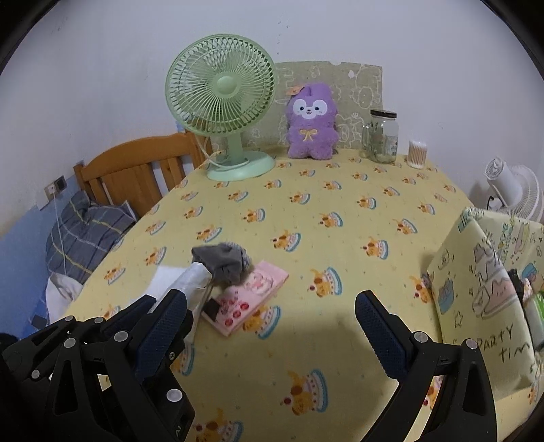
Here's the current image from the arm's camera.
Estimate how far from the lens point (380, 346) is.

7.5cm

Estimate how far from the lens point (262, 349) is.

15.8cm

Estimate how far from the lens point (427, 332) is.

13.8cm

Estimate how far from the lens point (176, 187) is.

46.0cm

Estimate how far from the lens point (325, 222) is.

29.2cm

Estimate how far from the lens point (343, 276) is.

21.2cm

